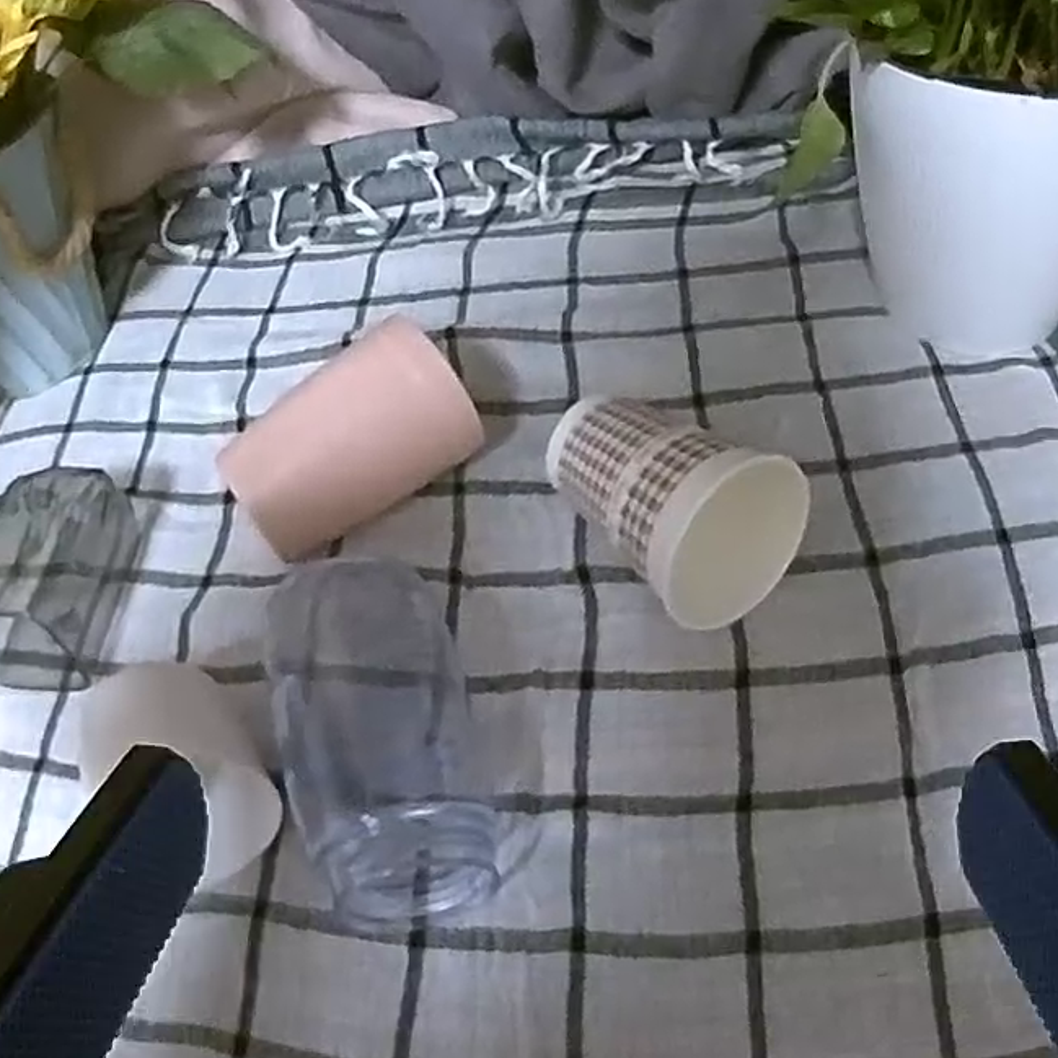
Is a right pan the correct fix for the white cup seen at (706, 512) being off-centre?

Yes.

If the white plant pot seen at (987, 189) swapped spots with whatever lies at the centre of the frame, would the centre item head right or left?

Right.

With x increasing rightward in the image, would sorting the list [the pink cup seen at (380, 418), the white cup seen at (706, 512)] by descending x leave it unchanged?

No.

